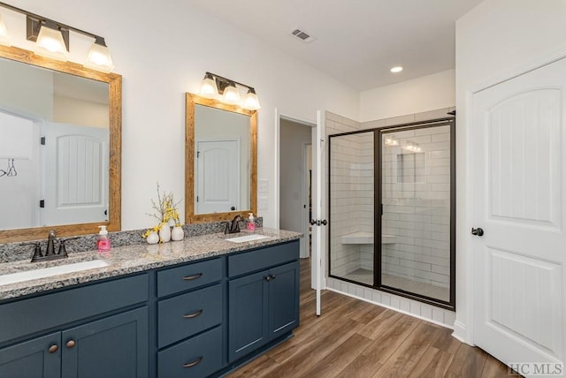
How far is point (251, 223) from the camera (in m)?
2.64
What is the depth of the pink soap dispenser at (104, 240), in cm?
180.8
